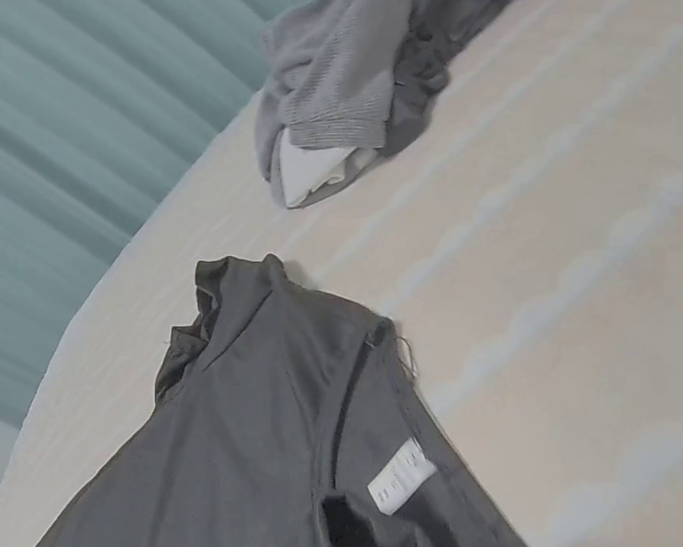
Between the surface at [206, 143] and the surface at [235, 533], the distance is 155 cm.
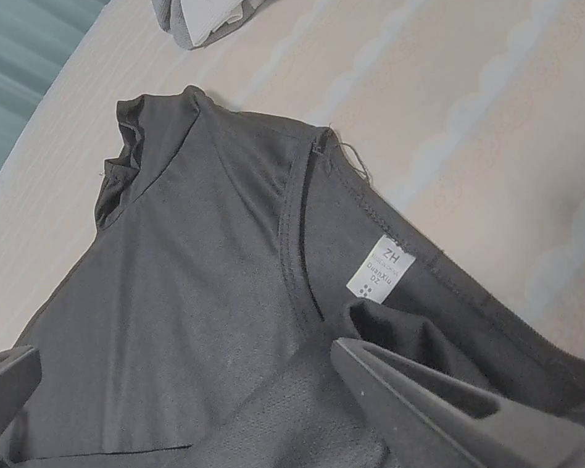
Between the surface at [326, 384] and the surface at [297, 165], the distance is 12 cm.
